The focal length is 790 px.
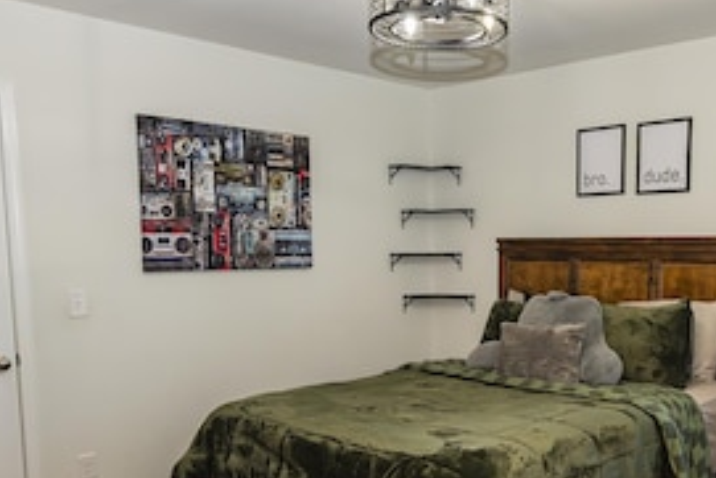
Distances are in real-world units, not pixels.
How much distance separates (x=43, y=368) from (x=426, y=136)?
2774mm

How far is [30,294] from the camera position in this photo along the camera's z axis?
12.2 ft

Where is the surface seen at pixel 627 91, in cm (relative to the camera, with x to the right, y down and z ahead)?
(148, -80, 426)

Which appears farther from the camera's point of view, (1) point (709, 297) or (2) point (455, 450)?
(1) point (709, 297)

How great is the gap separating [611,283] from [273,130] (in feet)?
6.72

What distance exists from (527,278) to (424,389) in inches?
52.3

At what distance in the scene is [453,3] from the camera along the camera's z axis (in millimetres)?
2544

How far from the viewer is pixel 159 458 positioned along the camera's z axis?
410 centimetres

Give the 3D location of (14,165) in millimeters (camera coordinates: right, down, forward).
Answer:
(-1458, -296, 3702)

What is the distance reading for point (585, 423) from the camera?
2.83 meters

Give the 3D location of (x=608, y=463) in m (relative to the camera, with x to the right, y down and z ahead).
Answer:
(0.93, 0.83, 2.74)

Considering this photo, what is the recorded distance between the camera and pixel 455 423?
2912 mm

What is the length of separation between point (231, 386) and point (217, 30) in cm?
183

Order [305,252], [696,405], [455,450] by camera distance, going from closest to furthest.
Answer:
[455,450] < [696,405] < [305,252]

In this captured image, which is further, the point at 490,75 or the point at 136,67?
the point at 490,75

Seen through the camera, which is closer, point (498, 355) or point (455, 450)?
point (455, 450)

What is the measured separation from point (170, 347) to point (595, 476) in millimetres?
2340

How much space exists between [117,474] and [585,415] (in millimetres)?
2346

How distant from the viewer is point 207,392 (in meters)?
4.27

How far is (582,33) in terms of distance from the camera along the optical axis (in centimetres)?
392

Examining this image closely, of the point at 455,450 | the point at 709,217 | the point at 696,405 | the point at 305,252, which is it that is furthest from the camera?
the point at 305,252

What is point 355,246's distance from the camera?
491cm

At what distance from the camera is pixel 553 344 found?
367cm
